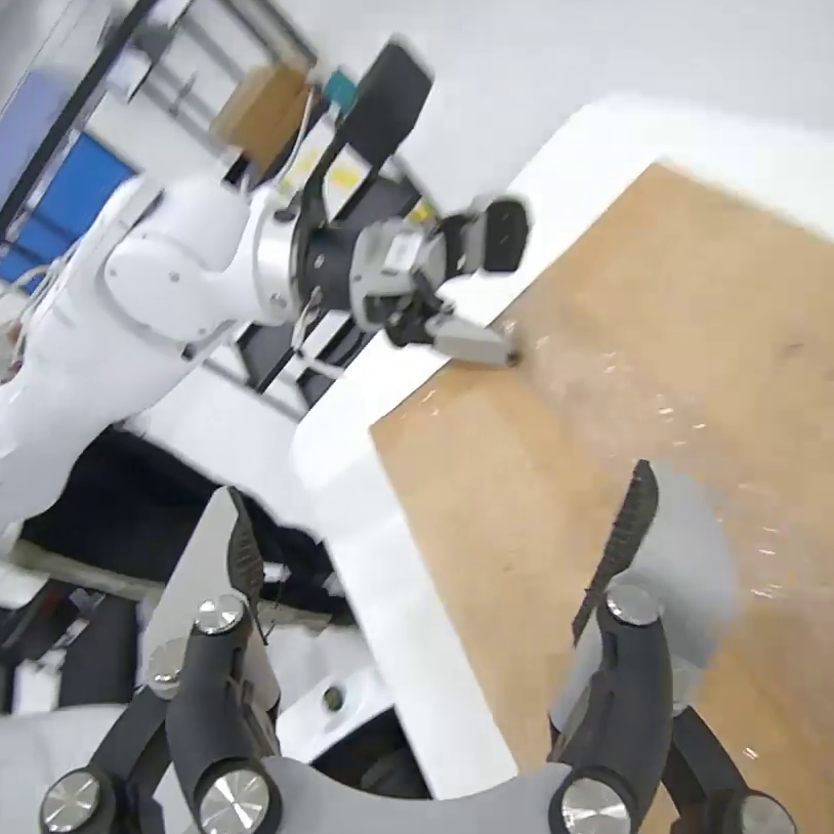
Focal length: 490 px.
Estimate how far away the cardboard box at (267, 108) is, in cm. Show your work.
Actual size ≈ 21.8 cm
Edges: (239, 148), (296, 70)
Apparent size = √((296 - 239)² + (148 - 70)²) = 97 px
Depth = focal length × actual size / apparent size = 490 × 21.8 / 97 = 110.1 cm
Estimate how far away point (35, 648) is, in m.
1.247
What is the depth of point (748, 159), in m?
0.423
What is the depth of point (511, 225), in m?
0.343
